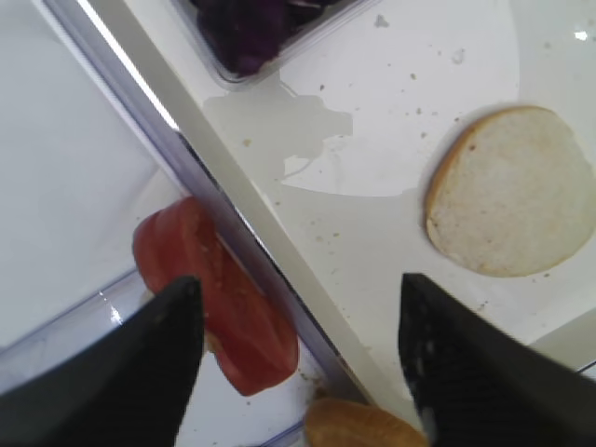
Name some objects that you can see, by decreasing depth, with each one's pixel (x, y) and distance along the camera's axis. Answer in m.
1. round bread slice: [329, 422], 0.229 m
2. round bread slice: [515, 194], 0.227 m
3. white tray: [331, 159], 0.226 m
4. clear plastic container: [92, 155], 0.217 m
5. clear plastic container: [342, 12], 0.204 m
6. red bell pepper: [255, 346], 0.183 m

